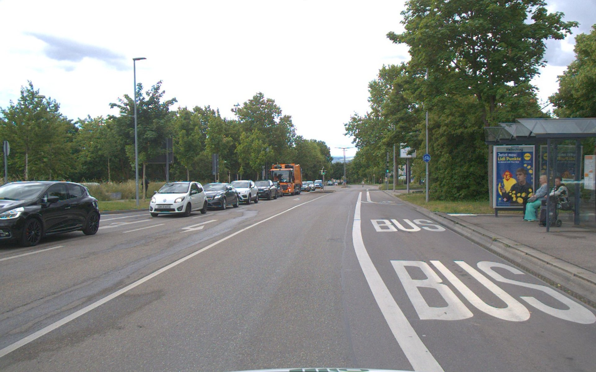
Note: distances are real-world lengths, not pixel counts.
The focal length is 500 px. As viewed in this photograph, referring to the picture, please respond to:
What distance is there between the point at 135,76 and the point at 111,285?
23.4 metres

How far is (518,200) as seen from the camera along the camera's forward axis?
16640mm

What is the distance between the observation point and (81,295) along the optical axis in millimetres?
6478

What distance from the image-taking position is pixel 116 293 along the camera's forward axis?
6.53m

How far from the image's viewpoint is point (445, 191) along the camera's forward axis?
26.3 metres

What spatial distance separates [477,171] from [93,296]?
22.0m

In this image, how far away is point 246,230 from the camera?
14.4 meters

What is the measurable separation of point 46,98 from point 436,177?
23313 mm

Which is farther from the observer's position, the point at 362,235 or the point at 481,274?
the point at 362,235

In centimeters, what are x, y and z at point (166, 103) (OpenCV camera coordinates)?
(-846, -470, 3116)

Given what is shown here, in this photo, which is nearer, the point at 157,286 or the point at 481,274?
the point at 157,286

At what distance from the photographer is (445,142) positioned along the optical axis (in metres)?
25.7

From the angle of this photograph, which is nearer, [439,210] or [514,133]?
[514,133]

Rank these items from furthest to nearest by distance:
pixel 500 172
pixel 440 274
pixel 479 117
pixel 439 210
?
pixel 479 117, pixel 439 210, pixel 500 172, pixel 440 274

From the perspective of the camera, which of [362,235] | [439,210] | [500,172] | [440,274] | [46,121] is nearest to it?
[440,274]

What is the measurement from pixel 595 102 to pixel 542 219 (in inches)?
479

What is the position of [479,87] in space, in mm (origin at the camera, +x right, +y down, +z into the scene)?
(7143, -3672, 20232)

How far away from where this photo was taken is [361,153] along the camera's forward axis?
2955 inches

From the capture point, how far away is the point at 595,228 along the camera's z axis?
41.0 ft

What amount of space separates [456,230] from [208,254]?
7679mm

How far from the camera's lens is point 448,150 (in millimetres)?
25764

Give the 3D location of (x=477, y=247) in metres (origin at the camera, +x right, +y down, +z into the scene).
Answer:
(3.86, 1.35, 11.05)

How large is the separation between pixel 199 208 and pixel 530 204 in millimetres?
14028
